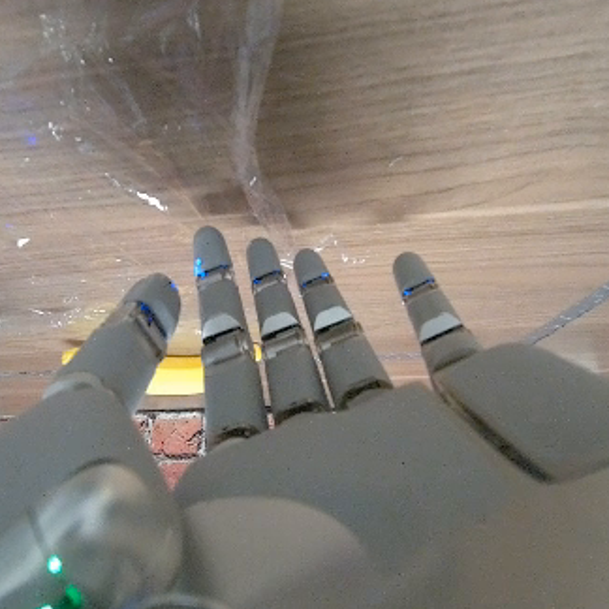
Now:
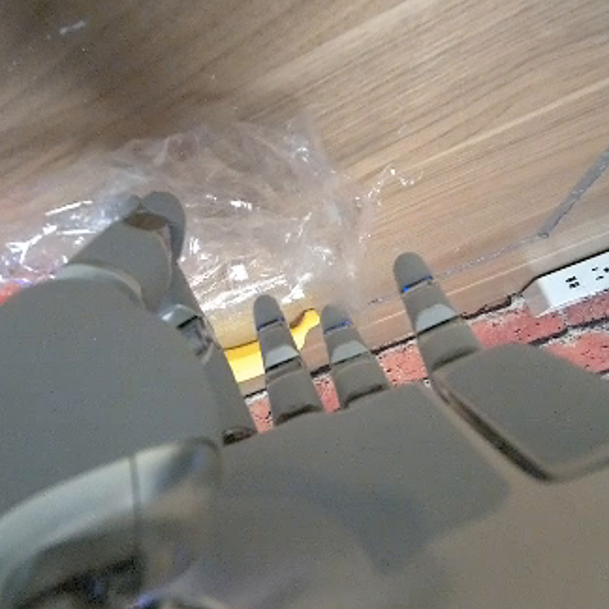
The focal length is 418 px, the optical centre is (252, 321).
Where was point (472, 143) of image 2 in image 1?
[472, 216]
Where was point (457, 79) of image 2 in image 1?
[476, 121]
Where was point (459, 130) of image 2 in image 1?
[462, 192]
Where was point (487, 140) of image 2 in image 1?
[490, 218]
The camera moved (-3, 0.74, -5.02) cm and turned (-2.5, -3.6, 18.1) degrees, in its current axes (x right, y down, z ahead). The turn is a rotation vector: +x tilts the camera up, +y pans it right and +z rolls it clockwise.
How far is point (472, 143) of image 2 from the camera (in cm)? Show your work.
Same point in image 1: (472, 216)
Lens distortion: small, but non-square pixels can throw off triangulation
Depth: about 23.8 cm
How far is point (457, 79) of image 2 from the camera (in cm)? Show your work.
Same point in image 1: (476, 121)
Lens distortion: small, but non-square pixels can throw off triangulation
Depth: about 18.7 cm
